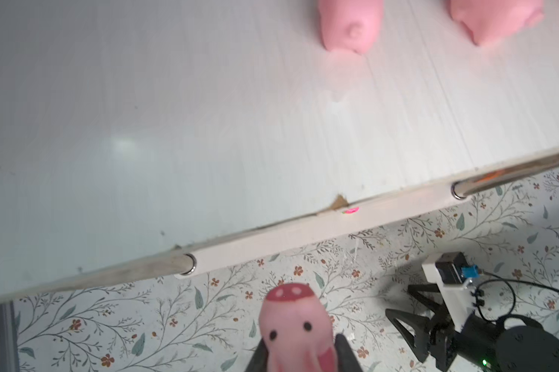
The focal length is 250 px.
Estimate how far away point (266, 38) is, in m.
0.13
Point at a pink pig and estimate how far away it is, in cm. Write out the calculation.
Location: (295, 324)
Opposite edges: (267, 361), (335, 352)
Span in the image = sqrt((335 - 267)**2 + (361 - 352)**2) = 69 px
Real span ~ 2.2 cm
Depth = focal length * real span / span in the image = 250 * 2.2 / 69 = 8.0 cm
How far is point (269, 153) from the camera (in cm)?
12.0
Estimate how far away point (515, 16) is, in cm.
12.2
